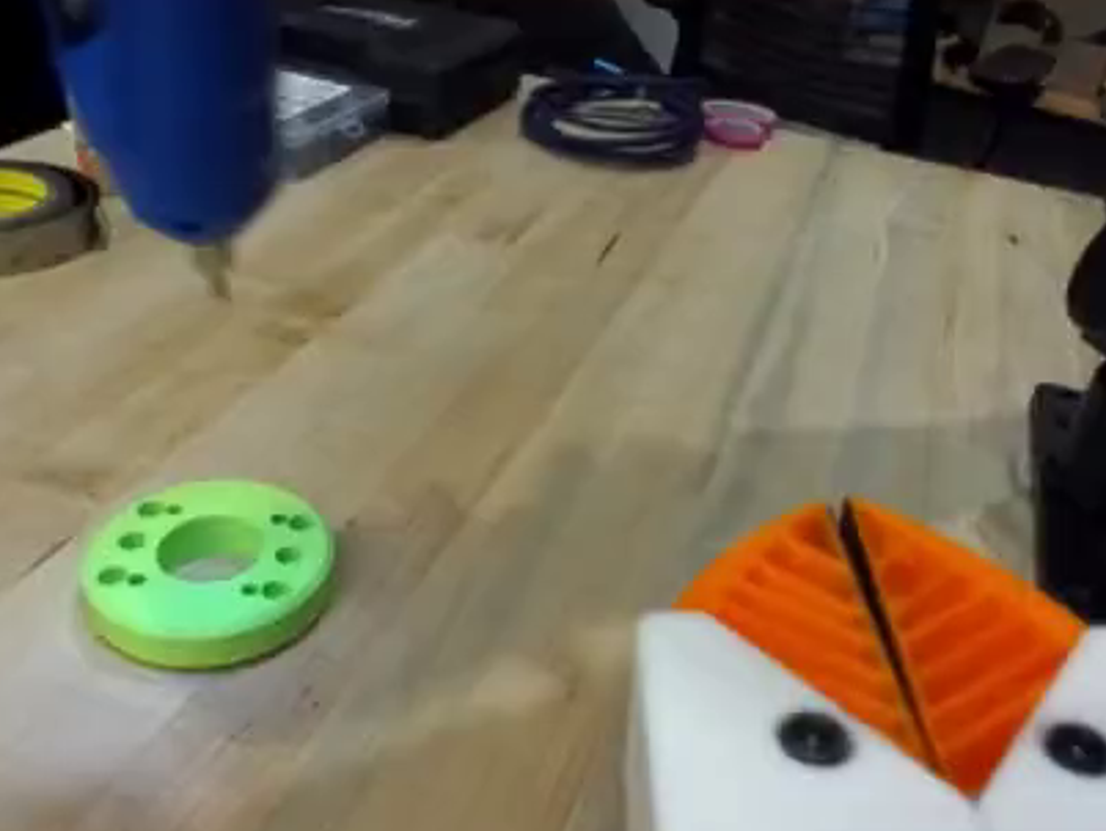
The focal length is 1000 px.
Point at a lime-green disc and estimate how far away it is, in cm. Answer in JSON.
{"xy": [210, 559], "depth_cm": 39.2}
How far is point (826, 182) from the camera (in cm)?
82.4
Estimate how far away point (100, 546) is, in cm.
36.7
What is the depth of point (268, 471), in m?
0.44
